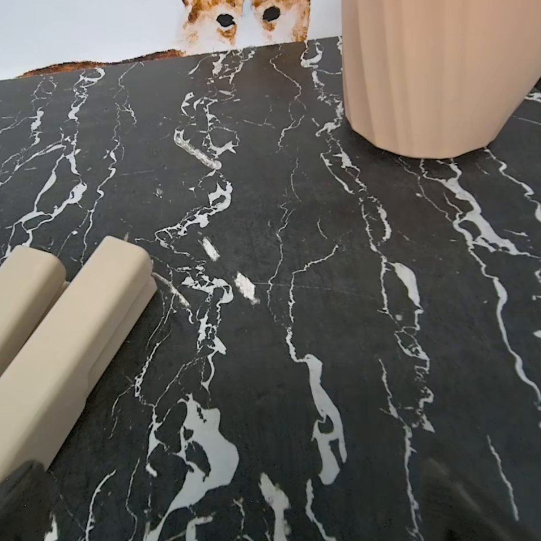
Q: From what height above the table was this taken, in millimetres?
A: Around 171 mm.
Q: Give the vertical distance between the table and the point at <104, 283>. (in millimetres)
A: Around 36 mm.
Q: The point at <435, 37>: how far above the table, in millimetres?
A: Around 83 mm.
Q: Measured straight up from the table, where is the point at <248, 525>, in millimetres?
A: Around 0 mm.
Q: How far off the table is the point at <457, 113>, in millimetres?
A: Around 42 mm.
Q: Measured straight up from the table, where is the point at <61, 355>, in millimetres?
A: Around 33 mm.
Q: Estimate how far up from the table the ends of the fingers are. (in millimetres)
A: Around 66 mm.
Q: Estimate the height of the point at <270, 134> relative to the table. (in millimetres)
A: Around 0 mm.
